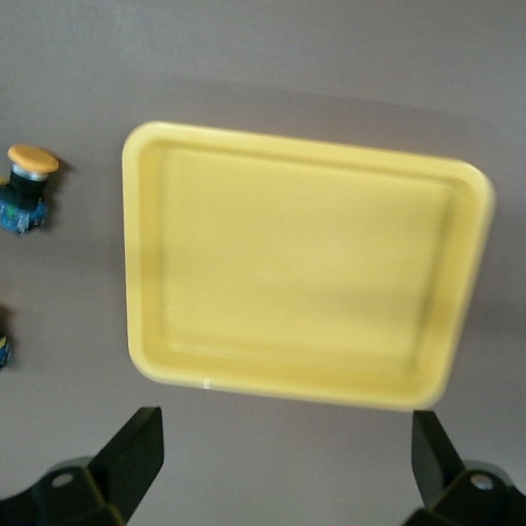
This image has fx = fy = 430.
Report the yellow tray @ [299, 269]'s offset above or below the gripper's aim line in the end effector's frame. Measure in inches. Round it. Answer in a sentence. The up/down move of the end effector in its own frame that lines it up with the yellow tray @ [299, 269] is 1 inch up.
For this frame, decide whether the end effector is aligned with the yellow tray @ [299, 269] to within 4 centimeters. yep
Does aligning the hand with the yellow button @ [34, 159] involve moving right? nope
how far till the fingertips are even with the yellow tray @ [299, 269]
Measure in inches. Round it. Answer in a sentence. The approach-axis offset between the TCP and the yellow tray @ [299, 269] is 11 inches.
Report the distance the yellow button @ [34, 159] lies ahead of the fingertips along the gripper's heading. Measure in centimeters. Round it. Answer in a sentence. In the gripper's forward direction, the gap from the tips to the yellow button @ [34, 159] measures 23 centimeters.
